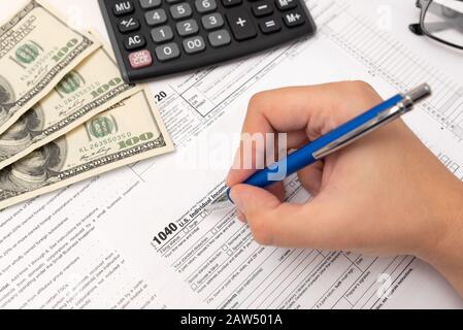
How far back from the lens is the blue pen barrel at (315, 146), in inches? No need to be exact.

16 in

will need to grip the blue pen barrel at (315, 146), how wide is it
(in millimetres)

10 mm

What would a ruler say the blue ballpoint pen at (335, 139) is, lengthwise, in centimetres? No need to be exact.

13 cm

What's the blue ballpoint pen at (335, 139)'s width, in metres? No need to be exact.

0.01 m

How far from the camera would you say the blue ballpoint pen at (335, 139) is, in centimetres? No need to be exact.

41 cm

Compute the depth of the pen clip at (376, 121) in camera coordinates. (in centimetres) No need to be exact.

39 cm

